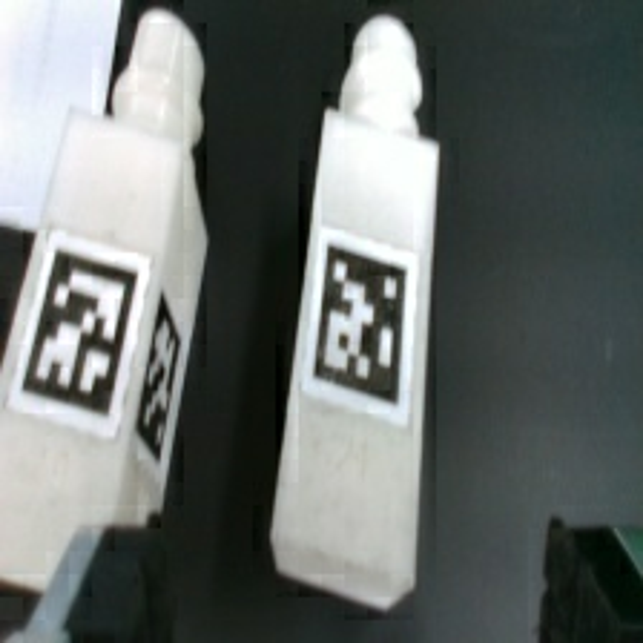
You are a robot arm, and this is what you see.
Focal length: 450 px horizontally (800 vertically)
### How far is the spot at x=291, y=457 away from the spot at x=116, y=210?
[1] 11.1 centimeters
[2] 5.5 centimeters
2

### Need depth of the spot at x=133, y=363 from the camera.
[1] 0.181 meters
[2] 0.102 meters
2

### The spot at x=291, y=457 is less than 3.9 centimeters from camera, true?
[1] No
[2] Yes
1

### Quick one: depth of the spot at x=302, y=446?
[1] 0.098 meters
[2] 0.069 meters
1

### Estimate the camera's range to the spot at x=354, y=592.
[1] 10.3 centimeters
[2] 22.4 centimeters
1

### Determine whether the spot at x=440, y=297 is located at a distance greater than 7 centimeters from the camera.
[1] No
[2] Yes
2

